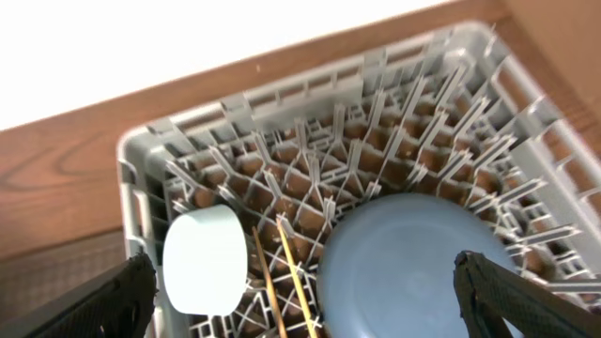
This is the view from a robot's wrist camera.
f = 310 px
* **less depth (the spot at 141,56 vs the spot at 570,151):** spot at 570,151
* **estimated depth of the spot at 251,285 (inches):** 14
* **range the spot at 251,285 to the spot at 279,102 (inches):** 9
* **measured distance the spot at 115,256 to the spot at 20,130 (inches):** 12
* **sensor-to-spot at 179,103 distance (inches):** 20
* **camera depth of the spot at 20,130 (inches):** 20
